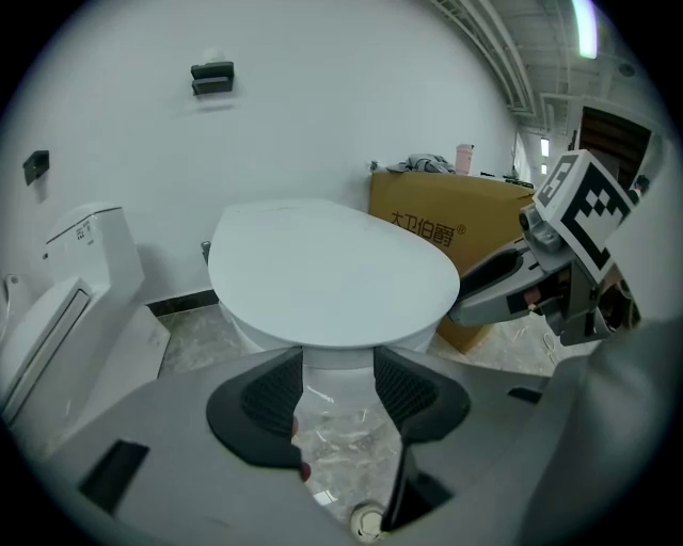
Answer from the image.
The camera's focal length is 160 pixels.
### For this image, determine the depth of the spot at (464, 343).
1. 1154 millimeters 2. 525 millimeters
2

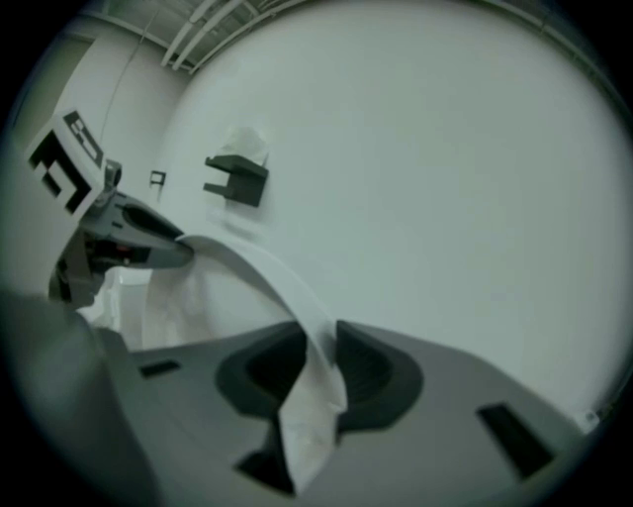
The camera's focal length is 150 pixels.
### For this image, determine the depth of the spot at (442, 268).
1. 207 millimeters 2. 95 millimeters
1

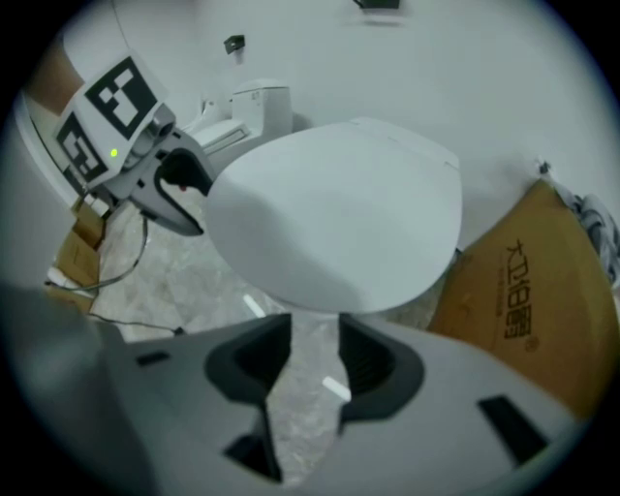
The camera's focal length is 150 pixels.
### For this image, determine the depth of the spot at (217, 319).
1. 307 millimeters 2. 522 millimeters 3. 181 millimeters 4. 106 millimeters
2

